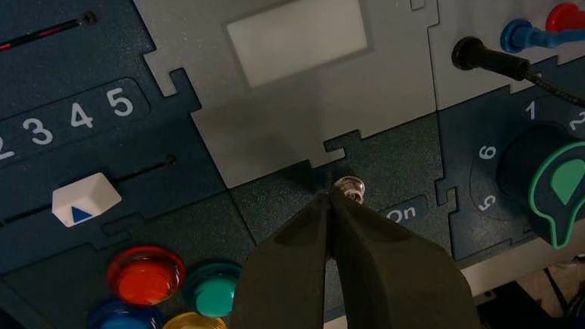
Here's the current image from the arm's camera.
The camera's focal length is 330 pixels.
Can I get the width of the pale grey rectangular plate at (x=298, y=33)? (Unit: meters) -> about 0.025 meters
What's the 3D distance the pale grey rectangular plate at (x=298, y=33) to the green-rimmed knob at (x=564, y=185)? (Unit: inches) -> about 5.6 inches
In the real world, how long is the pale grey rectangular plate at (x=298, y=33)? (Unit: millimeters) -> about 49 millimeters
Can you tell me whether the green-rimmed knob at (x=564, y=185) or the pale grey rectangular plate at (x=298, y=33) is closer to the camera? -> the pale grey rectangular plate
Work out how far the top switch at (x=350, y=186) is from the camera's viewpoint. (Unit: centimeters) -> about 15.1 centimeters
